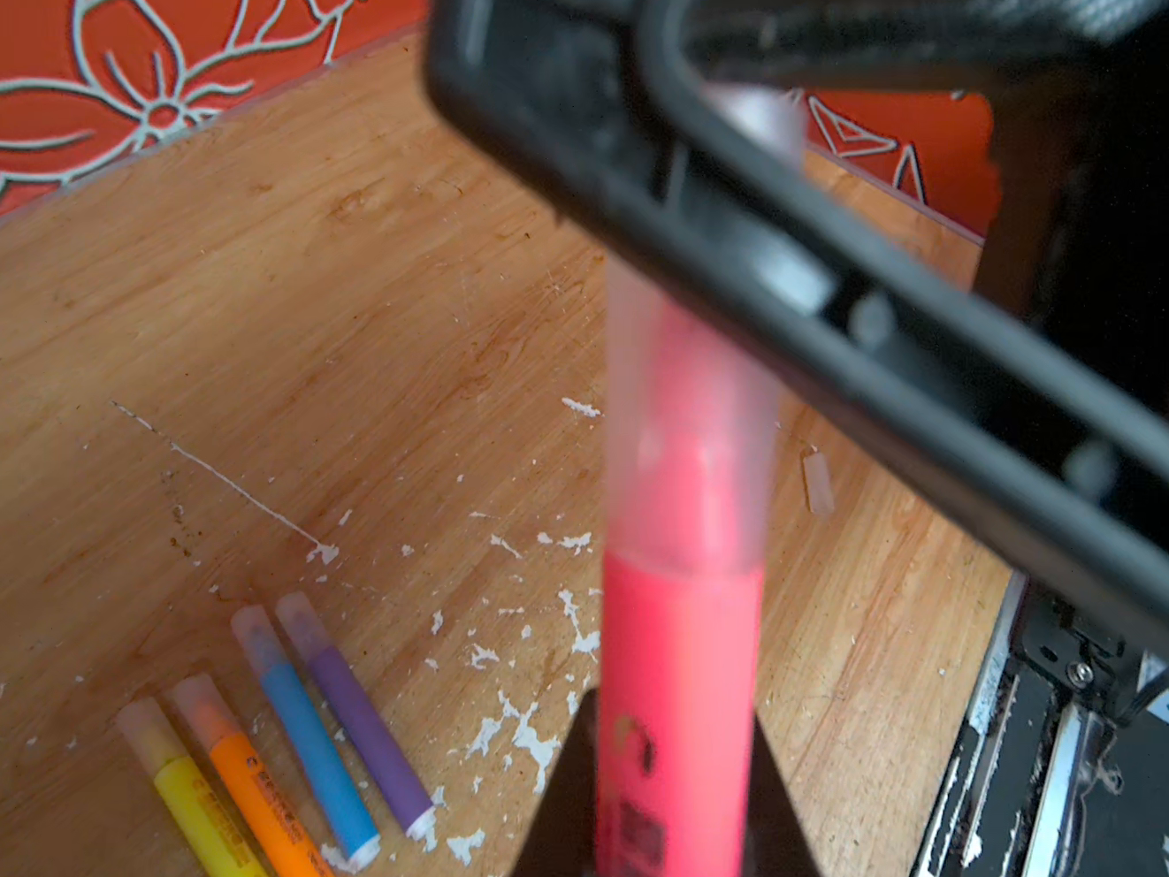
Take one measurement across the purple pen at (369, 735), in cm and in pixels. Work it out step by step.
True size: about 13.5 cm
Opposite edges: (286, 596), (427, 833)
Apparent size = sqrt((427 - 286)^2 + (833 - 596)^2) = 276 px
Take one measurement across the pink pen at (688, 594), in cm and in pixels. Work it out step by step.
True size: about 1.4 cm
Opposite edges: (605, 593), (760, 596)
Apparent size = sqrt((760 - 605)^2 + (596 - 593)^2) = 155 px
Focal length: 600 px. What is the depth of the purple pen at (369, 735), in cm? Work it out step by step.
Depth = focal length * true size / apparent size = 600 * 13.5 / 276 = 29.3 cm
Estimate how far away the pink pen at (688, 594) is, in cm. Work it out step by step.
Depth = focal length * true size / apparent size = 600 * 1.4 / 155 = 5.4 cm
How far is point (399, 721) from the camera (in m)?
0.309
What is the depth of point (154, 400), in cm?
38.1
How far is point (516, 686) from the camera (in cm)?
32.4
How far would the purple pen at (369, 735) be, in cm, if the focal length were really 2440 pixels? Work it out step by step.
Depth = focal length * true size / apparent size = 2440 * 13.5 / 276 = 119.3 cm
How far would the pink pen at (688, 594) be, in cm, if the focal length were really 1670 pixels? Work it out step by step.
Depth = focal length * true size / apparent size = 1670 * 1.4 / 155 = 15.1 cm
